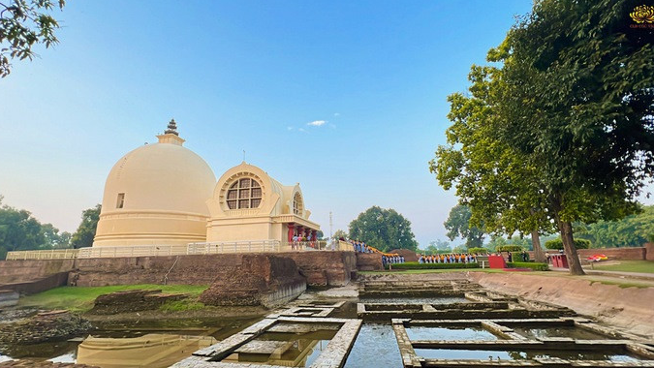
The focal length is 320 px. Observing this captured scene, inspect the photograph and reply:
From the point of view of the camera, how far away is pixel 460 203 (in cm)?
1586

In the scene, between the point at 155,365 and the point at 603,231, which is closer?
the point at 155,365

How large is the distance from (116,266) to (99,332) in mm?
10145

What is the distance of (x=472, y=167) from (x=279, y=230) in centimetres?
1212

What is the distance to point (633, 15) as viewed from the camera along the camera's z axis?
7.37m

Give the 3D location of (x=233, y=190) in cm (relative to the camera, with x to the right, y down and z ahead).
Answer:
(-646, 44, 2186)

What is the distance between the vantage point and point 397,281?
17461 millimetres

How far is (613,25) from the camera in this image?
7.62 meters

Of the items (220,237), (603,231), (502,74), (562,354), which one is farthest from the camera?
(603,231)

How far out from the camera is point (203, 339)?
25.1 feet

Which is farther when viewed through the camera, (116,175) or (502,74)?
(116,175)

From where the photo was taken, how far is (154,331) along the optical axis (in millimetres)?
8809

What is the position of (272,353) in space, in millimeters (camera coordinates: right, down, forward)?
(-1046, 3269, 6029)

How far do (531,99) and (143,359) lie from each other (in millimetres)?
12288

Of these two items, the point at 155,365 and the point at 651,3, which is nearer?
the point at 155,365

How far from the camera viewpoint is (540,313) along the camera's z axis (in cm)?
844

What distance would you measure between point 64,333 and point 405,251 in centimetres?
2847

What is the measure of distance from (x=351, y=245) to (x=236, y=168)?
9.32 m

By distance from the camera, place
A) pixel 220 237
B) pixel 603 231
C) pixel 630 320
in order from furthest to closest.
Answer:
1. pixel 603 231
2. pixel 220 237
3. pixel 630 320

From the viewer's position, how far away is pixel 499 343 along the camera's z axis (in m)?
5.87

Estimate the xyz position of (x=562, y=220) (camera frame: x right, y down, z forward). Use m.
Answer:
(9.10, 1.41, 12.18)

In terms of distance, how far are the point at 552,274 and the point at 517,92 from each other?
779 centimetres

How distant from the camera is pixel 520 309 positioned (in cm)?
883
